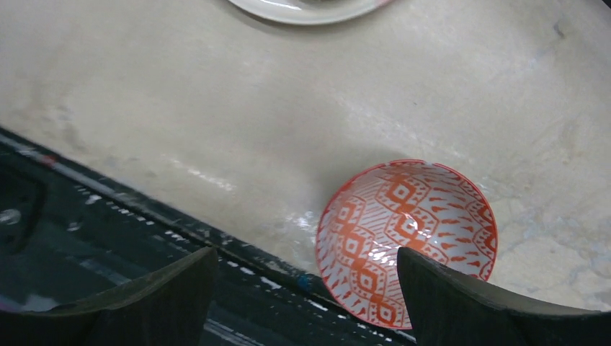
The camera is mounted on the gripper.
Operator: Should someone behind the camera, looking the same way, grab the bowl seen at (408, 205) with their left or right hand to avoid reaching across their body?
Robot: right
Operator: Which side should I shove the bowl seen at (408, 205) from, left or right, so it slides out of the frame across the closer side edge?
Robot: left
